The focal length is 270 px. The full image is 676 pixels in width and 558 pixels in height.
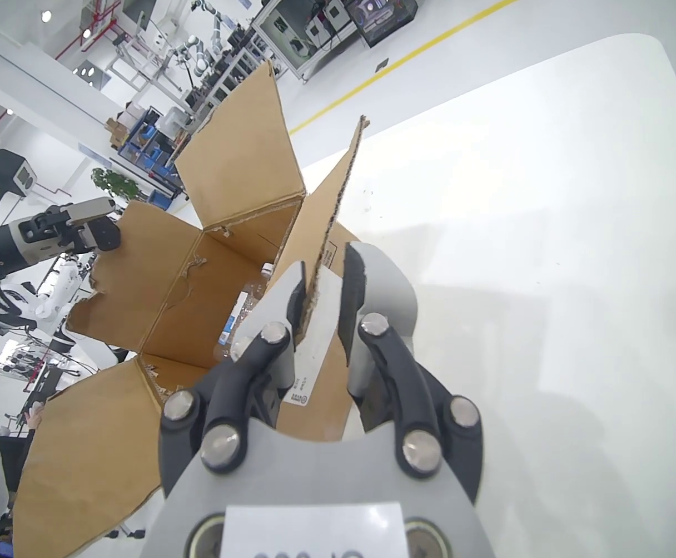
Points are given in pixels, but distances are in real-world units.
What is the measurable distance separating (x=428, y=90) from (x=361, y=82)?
896mm

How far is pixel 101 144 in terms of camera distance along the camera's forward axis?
4.36 m

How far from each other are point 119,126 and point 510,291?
21.225 feet

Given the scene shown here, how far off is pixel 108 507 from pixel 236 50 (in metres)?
5.88

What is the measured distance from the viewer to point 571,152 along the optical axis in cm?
25.7

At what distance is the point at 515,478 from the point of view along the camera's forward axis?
0.19 m

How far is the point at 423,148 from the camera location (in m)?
0.41

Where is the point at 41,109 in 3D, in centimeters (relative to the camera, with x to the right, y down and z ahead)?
(-471.2, -269.0, 354.7)

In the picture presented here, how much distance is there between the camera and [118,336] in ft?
1.24

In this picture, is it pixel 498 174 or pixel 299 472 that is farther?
pixel 498 174

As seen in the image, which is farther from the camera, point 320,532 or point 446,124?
point 446,124

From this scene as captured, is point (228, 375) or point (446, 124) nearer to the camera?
point (228, 375)

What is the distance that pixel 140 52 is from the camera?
4.15 meters

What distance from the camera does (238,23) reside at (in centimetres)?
431.9

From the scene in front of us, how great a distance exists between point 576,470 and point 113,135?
6642mm

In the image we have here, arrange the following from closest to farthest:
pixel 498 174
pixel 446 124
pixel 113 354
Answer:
1. pixel 498 174
2. pixel 446 124
3. pixel 113 354

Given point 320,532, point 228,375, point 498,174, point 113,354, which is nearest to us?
point 320,532

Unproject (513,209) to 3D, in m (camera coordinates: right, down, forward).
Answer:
(0.183, -0.072, 0.275)

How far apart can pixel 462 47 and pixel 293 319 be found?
2086 millimetres

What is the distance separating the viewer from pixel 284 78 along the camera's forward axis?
4101mm

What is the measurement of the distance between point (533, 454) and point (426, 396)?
0.657 feet

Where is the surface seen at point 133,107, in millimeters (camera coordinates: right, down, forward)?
(-3811, -3166, 4459)

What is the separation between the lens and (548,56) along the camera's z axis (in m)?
1.05
